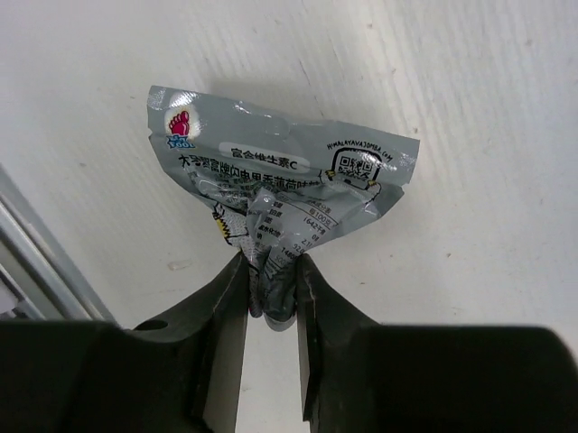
From the viewpoint of this photo, the silver wrapper @ (275, 194) is 13.0 cm away.
The estimated distance from the silver wrapper @ (275, 194) to point (82, 267) is 13.0 cm.
Ranking point (150, 179) and point (82, 267) by depth, the farther comes out as point (82, 267).
From the camera, point (285, 80) is more distant than point (380, 183) by 2.3 cm.
The distance from the camera to point (498, 166) is 14.9 cm.
The z-distance from the camera to point (220, 167) is 12.8 cm.
